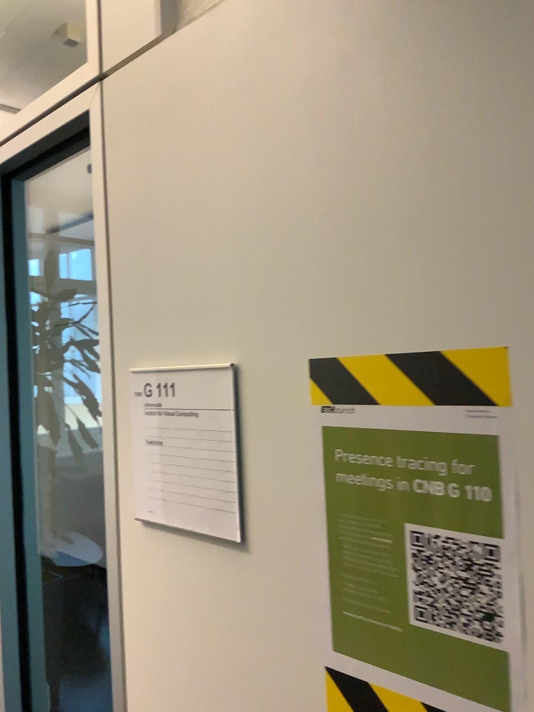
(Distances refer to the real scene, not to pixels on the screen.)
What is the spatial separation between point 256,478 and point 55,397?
7.84 feet

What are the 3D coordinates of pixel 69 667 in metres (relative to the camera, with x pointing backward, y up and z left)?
(-3.47, -1.86, 1.14)

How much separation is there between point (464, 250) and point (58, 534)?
8.80 ft

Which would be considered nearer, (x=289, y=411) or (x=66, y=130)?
(x=289, y=411)

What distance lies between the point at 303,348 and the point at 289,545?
219 millimetres

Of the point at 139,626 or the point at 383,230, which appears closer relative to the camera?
the point at 383,230

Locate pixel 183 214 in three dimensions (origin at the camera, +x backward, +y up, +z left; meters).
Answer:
(-0.77, 0.17, 0.11)

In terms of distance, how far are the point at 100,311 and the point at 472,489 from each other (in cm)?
63

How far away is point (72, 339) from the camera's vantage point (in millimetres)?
2867

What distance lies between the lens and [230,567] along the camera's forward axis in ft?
2.37

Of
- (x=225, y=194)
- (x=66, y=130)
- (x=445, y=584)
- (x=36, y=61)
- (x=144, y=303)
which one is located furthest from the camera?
(x=36, y=61)

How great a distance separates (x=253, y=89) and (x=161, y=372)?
374 mm

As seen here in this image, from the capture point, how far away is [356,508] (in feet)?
1.96

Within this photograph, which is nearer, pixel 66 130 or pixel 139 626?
pixel 139 626

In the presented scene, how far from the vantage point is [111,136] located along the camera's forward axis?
2.92 feet

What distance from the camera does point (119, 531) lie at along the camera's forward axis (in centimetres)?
89

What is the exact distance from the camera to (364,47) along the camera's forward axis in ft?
1.91

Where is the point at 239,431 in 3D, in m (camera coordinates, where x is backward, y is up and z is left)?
(-0.71, -0.10, 0.03)

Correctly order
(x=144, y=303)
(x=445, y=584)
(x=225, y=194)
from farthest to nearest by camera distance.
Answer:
1. (x=144, y=303)
2. (x=225, y=194)
3. (x=445, y=584)

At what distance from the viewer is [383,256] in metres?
0.57

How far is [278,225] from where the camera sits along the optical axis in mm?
660

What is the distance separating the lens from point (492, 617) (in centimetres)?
50

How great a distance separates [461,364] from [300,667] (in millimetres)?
381
